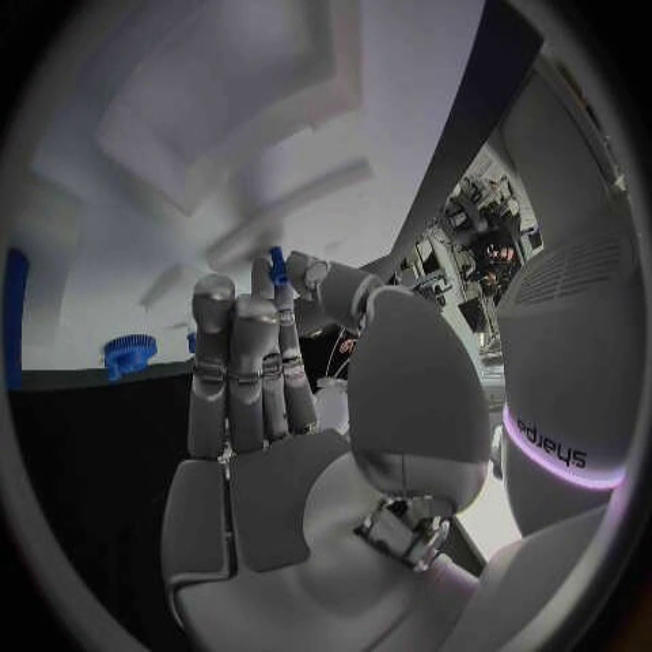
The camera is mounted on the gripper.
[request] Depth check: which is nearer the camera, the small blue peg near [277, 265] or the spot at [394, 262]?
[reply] small blue peg near [277, 265]
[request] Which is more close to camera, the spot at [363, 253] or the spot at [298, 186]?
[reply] spot at [298, 186]
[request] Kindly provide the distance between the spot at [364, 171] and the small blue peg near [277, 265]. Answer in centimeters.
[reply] 7.1
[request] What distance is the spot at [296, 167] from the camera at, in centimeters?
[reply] 7.3
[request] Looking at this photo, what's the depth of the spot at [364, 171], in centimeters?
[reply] 8.9
